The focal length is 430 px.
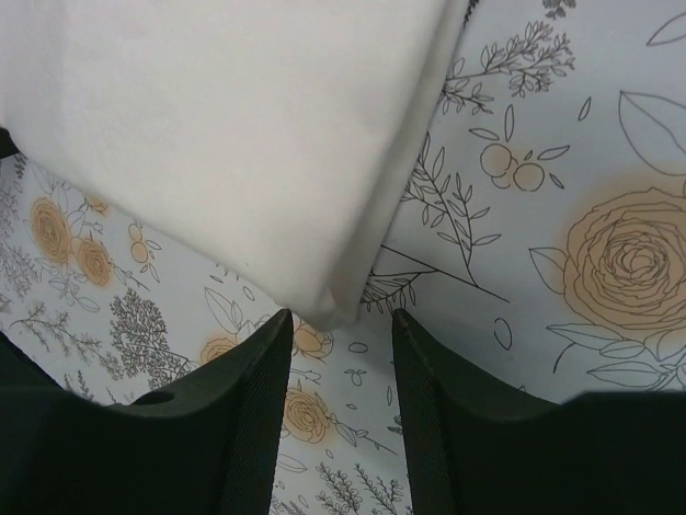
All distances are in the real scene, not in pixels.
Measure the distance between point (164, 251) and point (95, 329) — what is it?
90mm

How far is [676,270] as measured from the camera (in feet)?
0.362

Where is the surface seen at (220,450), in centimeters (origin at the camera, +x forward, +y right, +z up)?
(6.4, -1.8, -2.9)

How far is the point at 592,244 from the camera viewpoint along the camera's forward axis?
0.119 m

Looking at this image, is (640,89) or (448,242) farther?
(448,242)

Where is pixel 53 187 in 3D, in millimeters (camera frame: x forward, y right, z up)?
(240, -162, 39)

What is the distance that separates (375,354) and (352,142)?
8.0cm

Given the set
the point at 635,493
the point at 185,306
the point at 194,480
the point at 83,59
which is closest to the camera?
the point at 635,493

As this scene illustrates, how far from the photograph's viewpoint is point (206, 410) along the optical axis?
2.56 inches

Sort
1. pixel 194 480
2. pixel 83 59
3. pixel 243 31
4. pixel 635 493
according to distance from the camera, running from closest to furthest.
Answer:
pixel 635 493
pixel 194 480
pixel 243 31
pixel 83 59

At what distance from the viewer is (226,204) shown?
144 mm

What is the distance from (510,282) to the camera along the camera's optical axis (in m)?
0.132

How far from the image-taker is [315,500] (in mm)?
198

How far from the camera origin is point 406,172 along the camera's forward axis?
13.8cm

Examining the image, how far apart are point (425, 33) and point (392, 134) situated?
1.08 inches

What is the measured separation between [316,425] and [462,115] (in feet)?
0.452

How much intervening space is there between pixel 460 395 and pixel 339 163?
0.244 feet

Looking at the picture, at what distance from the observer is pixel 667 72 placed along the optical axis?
0.102m

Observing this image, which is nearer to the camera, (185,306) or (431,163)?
(431,163)

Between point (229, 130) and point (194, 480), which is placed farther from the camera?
point (229, 130)

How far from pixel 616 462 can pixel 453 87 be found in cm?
11.6

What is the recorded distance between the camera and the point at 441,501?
0.237 feet

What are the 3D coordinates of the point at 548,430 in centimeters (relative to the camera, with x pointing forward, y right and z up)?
(4.0, 1.9, -1.6)
